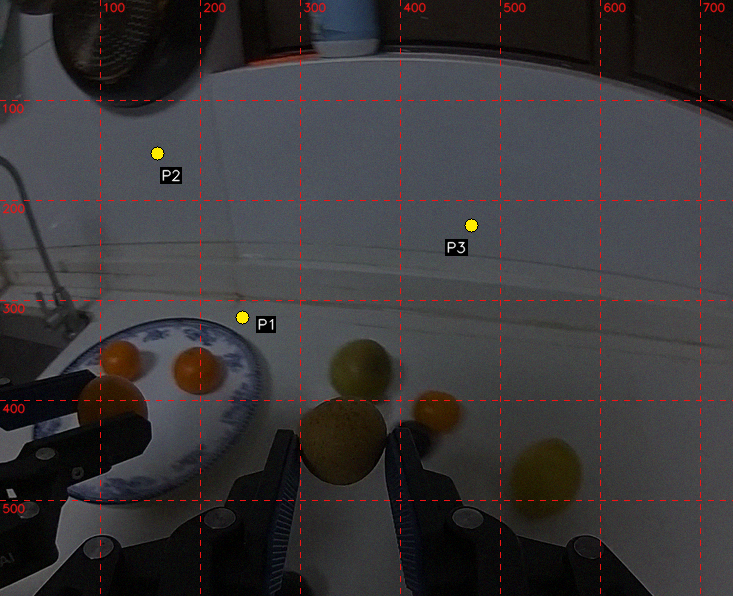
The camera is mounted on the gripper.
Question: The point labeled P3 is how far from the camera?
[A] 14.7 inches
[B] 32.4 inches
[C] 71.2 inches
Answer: [A]

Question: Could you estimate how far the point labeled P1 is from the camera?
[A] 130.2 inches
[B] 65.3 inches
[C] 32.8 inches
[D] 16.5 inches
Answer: [D]

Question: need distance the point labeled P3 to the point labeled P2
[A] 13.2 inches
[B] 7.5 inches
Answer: [A]

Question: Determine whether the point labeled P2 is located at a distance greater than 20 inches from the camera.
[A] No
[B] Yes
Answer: [A]

